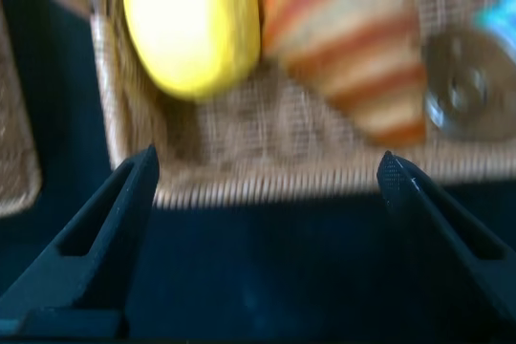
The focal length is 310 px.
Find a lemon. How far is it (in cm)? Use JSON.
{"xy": [195, 36], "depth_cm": 14.1}
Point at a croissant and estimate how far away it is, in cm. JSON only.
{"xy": [341, 43], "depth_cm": 14.9}
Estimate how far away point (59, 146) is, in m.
0.214
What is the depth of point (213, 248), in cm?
21.7
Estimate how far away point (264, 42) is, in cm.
16.2
